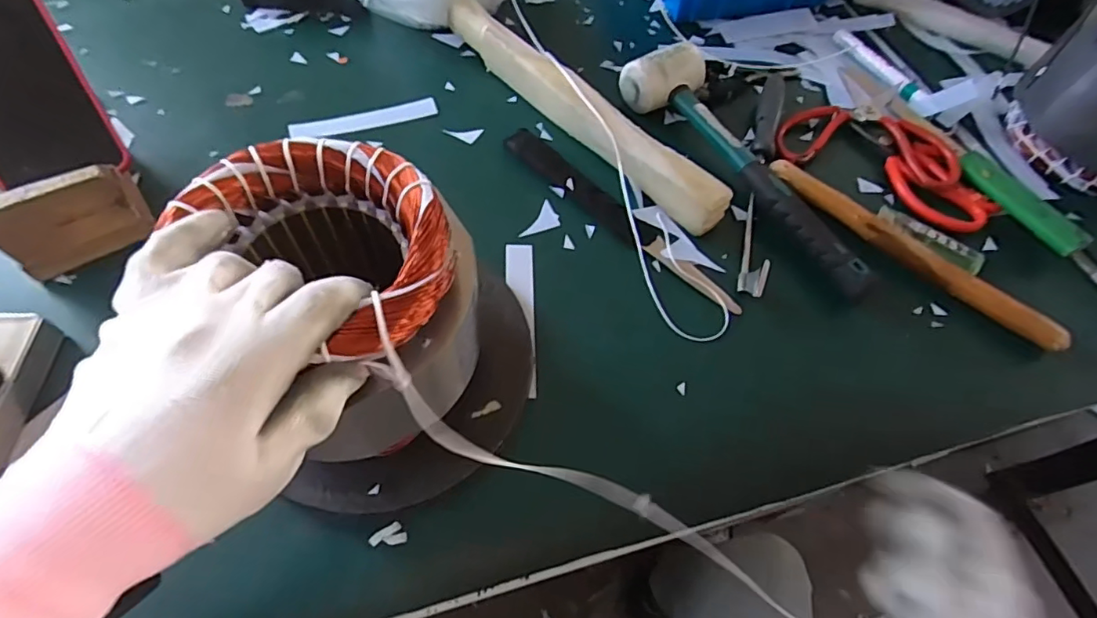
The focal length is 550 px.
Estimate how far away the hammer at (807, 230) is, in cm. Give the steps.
Opposite edges: (624, 65), (871, 283)
True span across the line of sight ≈ 27.7 cm
Apparent span = √((871 − 624)² + (283 − 65)²) = 329 px
Distance from the camera = focal length × true span / apparent span = 550 × 27.7 / 329 = 46.3 cm
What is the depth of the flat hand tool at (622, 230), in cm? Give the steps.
Opposite edges: (510, 135), (738, 315)
True span across the line of sight ≈ 23.8 cm
Apparent span = √((738 − 510)² + (315 − 135)²) = 290 px
Distance from the camera = focal length × true span / apparent span = 550 × 23.8 / 290 = 45.1 cm
